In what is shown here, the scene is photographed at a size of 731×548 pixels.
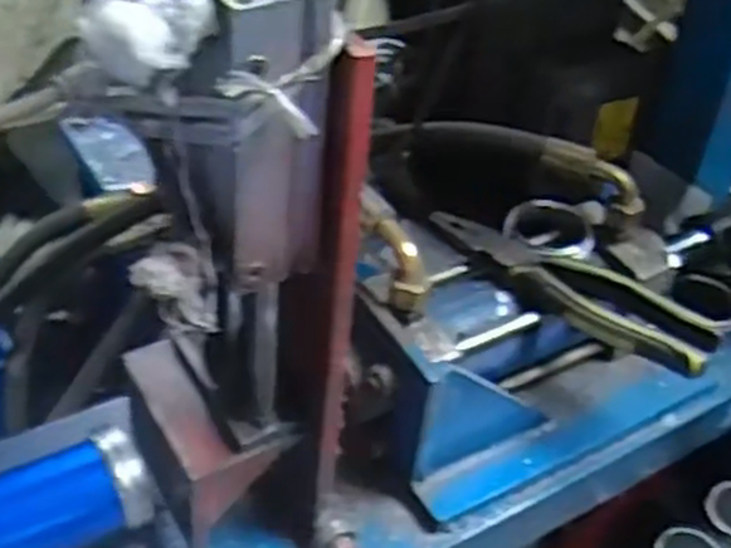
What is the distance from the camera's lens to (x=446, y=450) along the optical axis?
1.912ft

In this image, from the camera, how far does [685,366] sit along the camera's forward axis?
1.831 feet

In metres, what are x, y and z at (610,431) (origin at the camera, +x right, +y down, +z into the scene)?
(0.161, 0.103, 0.619)

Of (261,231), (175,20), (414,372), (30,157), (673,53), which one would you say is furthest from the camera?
(30,157)

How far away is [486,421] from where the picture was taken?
595 mm

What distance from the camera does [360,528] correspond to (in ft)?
1.889

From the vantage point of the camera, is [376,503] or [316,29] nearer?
[316,29]

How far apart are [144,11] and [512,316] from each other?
13.58 inches

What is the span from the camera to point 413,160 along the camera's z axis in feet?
2.866

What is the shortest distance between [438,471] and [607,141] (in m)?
0.323

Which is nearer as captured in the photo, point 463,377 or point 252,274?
point 252,274

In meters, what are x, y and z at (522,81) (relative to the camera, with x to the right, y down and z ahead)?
(0.122, -0.149, 0.731)

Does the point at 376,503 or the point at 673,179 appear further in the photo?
the point at 673,179

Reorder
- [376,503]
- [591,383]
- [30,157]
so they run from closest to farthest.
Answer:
1. [376,503]
2. [591,383]
3. [30,157]

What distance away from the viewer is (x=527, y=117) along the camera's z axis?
74.0cm

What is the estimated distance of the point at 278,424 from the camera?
497mm

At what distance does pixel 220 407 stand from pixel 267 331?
0.250ft

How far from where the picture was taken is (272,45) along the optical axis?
0.341m

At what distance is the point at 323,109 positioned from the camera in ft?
1.232

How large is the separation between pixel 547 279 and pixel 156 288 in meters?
0.285

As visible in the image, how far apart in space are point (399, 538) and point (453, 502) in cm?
4.0

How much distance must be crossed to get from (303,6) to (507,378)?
0.350 m

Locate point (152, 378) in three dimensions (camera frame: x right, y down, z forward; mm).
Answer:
(-115, 57, 518)
